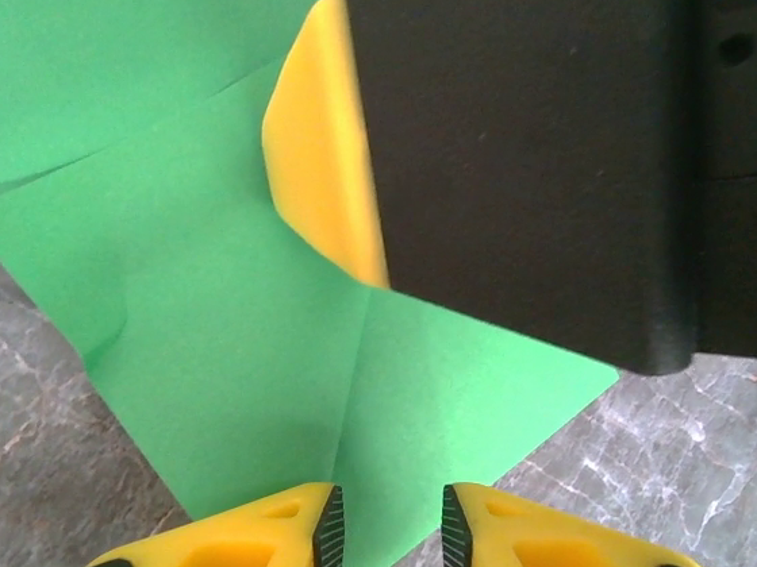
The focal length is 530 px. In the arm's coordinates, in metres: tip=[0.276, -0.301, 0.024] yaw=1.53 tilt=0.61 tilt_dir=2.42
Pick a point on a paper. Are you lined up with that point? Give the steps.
Paper: at (231, 324)
Spot straight below the gripper: (366, 486)
Offset right in the image: about -0.025 m
Offset up in the image: about 0.032 m
Image right, in the arm's axes = (cos(yaw), sin(yaw)) = (cos(1.53), sin(1.53)) = (0.041, 0.999)
Image up, in the arm's axes = (-sin(yaw), cos(yaw)) = (-0.999, 0.041)
Move = offset right * image right + offset up * image up = -0.025 * (0.041, 0.999) + 0.032 * (-0.999, 0.041) = (-0.033, -0.024) m
Goal = tip + move = (0.276, -0.301) + (-0.033, -0.024) = (0.243, -0.325) m
Distance to move = sqrt((-0.033)^2 + (-0.024)^2) = 0.041 m
Lined up (within 0.02 m)? 0.041 >= 0.02, so no
